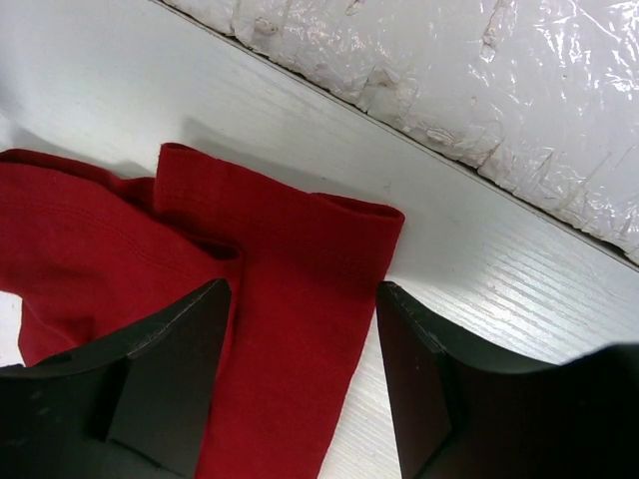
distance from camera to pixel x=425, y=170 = 14 cm
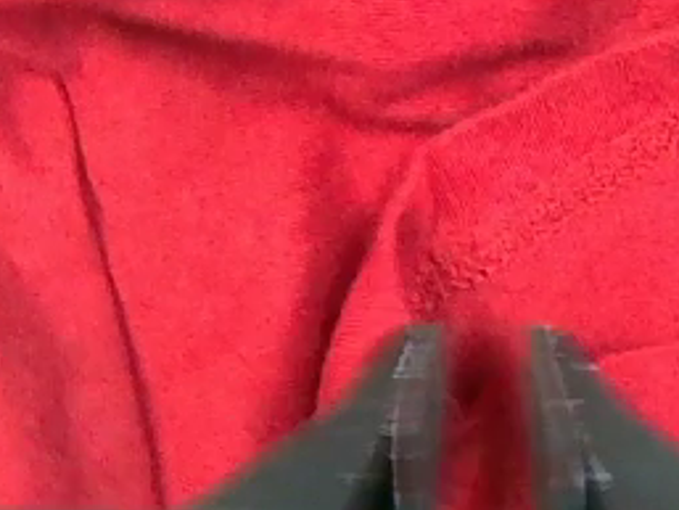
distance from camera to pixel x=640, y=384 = 15 cm
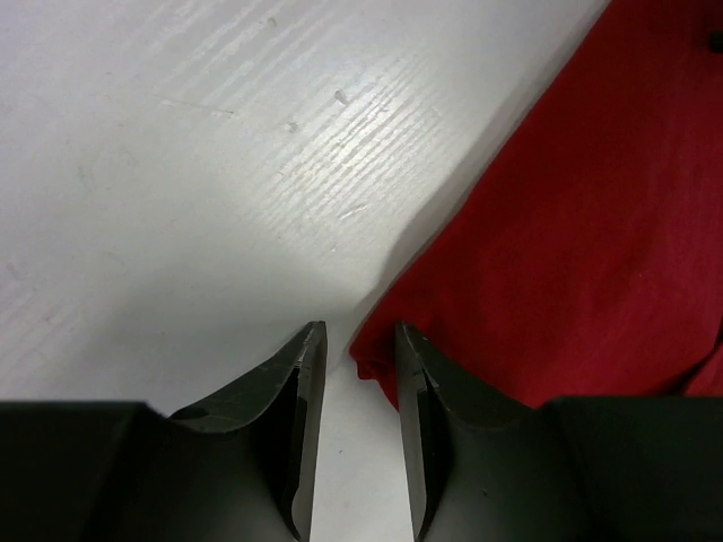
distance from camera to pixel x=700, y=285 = 20 cm
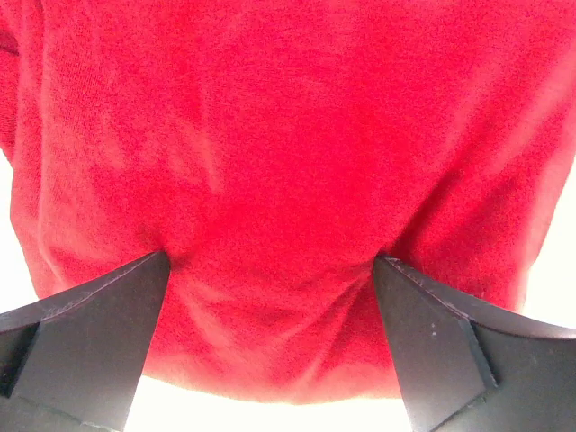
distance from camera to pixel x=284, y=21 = 11 cm
